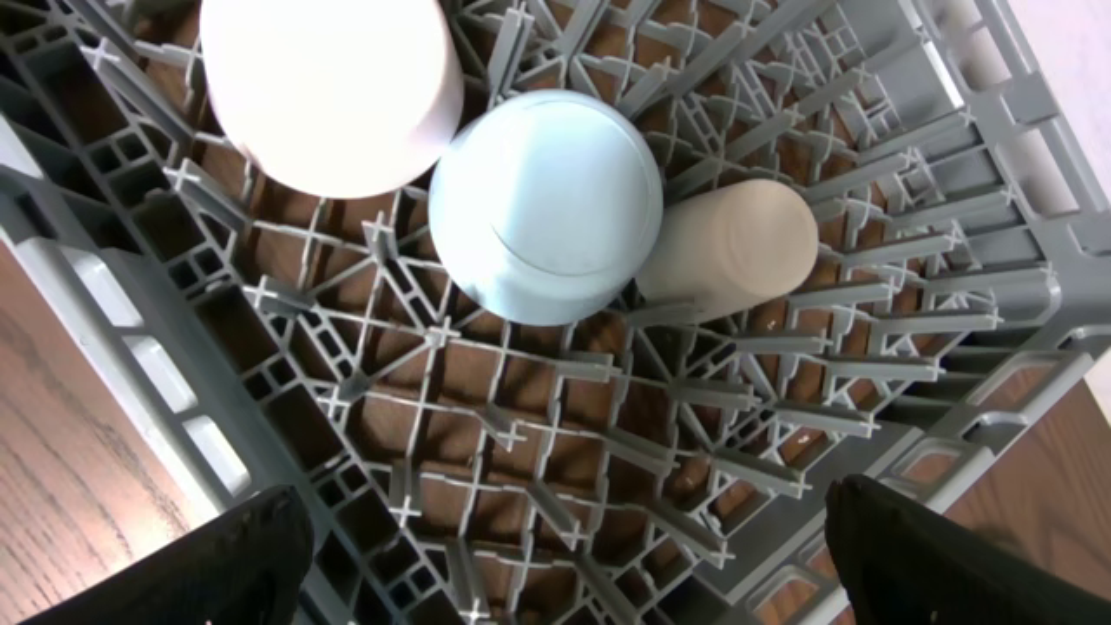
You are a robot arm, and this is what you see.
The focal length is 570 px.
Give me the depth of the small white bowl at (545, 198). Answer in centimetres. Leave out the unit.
25.2
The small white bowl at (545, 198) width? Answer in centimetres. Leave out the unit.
11.2
